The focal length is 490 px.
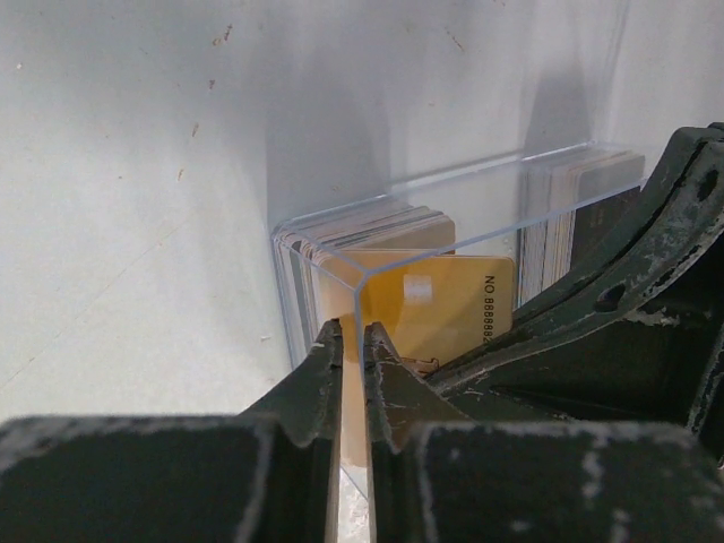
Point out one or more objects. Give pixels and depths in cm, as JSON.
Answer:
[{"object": "orange card", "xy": [445, 300], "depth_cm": 15.1}, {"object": "box", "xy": [467, 172], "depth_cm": 22.2}]

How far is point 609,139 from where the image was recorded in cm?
27.3

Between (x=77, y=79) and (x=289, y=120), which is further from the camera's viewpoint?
(x=289, y=120)

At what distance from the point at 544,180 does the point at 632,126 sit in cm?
9.6

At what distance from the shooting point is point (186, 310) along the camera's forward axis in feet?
0.558

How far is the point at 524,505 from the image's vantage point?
0.031m

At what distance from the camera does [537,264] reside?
0.793ft

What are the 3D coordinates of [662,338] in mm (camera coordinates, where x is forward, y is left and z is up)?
(124, -77, -17)

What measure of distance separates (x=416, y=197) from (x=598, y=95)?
128mm

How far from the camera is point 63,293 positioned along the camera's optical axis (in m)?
0.147

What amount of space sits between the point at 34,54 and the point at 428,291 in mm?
125

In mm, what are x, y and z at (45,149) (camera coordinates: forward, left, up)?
(133, 87, 34)

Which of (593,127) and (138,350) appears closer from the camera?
(138,350)

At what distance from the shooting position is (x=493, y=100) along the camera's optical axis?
21.7 centimetres

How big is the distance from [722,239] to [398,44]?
0.416ft

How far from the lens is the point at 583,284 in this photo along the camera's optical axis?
0.141 meters

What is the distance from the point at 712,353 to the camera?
11.3 cm

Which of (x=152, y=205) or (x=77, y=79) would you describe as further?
(x=152, y=205)
